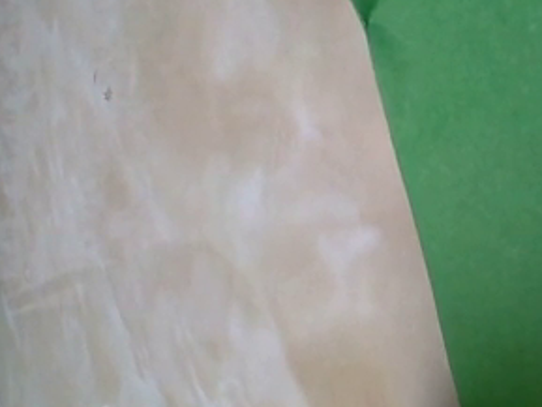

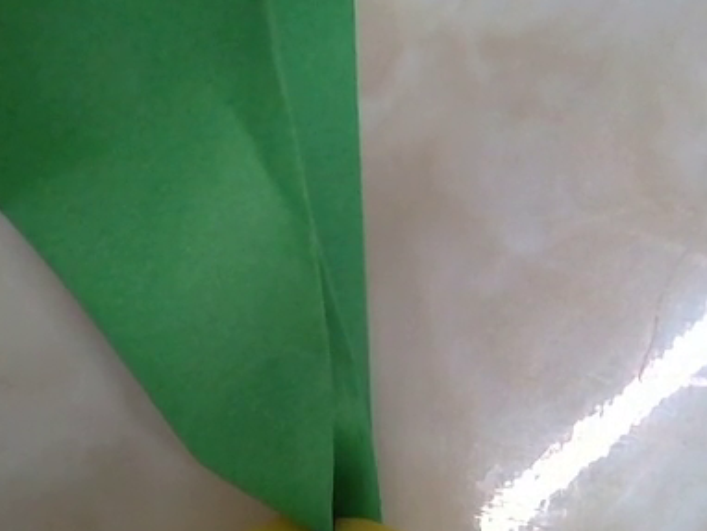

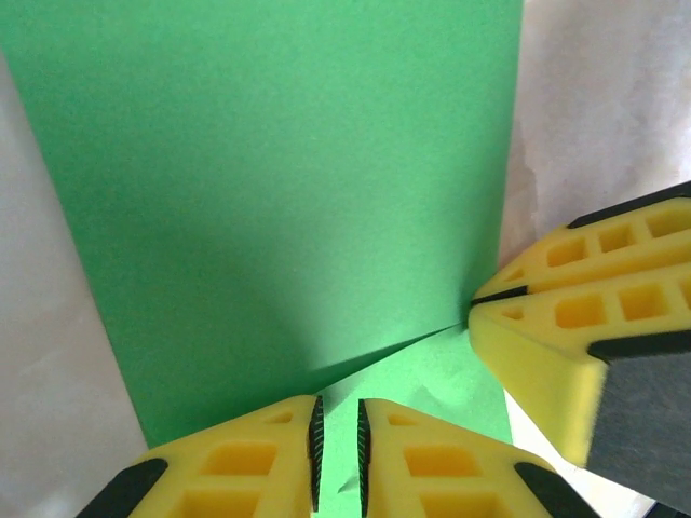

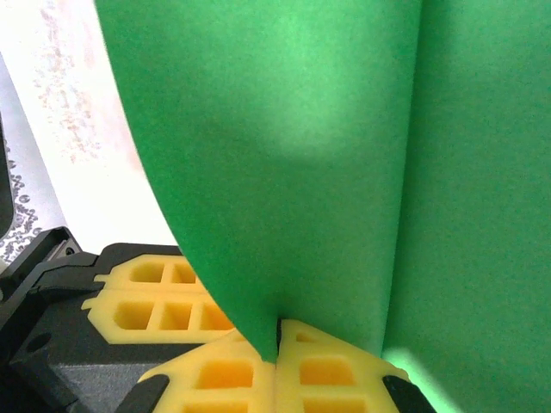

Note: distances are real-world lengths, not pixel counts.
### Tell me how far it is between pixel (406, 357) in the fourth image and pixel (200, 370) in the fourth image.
0.05 m.

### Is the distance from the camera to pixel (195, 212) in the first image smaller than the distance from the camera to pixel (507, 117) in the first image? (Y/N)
N.

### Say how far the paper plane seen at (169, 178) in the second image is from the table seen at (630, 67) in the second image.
0.06 m.

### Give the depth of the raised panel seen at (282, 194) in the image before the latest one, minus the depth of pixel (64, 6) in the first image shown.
-0.13 m.

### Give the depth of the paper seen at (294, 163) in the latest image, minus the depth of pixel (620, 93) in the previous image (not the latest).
-0.07 m.

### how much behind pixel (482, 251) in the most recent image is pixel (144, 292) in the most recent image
0.04 m.

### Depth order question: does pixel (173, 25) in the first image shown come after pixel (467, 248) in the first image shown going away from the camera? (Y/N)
Y.

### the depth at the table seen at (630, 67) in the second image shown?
0.10 m.

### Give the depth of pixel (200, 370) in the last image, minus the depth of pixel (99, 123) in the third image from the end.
-0.02 m.

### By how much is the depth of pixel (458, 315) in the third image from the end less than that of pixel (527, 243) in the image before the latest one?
0.04 m.

